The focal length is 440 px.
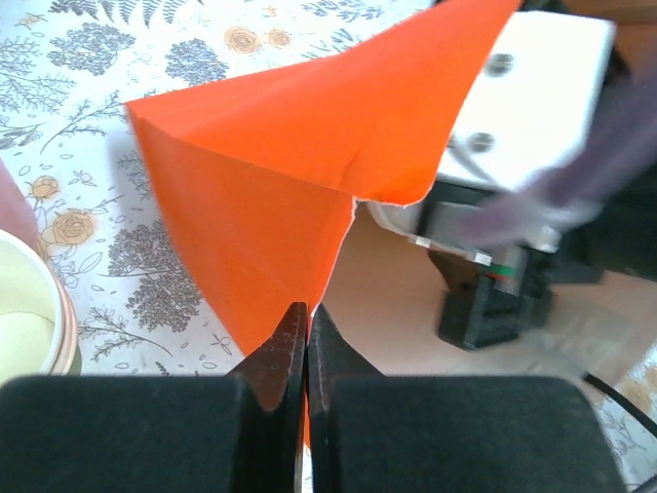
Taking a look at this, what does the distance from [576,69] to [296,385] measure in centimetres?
10.6

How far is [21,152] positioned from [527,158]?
0.363m

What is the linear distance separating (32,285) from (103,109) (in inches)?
8.33

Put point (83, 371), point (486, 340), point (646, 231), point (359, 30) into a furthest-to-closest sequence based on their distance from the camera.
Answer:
point (359, 30) > point (83, 371) > point (486, 340) > point (646, 231)

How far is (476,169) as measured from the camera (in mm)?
117

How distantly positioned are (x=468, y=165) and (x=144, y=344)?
0.271 metres

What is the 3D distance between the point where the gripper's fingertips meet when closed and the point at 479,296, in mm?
67

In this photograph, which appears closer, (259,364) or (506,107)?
(259,364)

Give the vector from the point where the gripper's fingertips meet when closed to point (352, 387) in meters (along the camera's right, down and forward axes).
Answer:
(0.008, -0.009, -0.113)

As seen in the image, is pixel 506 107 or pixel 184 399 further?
pixel 506 107

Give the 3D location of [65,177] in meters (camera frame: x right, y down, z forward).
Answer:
(-0.204, -0.054, 0.335)

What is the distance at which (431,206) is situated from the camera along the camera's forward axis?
0.133 meters

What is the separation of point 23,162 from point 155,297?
146 millimetres

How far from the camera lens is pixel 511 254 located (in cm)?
16.3

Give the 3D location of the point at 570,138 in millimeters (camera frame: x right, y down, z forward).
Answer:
(62, -28, 114)

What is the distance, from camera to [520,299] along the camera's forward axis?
188mm

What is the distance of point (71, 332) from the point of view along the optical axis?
7.66 inches

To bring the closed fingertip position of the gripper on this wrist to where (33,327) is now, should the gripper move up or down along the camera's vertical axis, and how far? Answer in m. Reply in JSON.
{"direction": "down", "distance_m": 0.028}

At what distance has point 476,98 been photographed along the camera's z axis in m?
0.118

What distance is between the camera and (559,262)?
0.166 metres

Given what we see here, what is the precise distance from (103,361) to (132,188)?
0.136m

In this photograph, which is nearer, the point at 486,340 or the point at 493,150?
the point at 493,150

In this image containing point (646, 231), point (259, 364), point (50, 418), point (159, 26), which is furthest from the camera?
point (159, 26)

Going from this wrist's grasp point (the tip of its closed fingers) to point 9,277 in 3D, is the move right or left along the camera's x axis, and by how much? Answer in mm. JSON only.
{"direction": "left", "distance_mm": 150}

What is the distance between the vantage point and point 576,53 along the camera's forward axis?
0.116 metres

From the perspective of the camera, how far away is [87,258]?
1.046 feet

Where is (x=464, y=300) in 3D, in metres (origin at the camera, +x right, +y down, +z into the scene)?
(0.053, 0.021, 0.173)
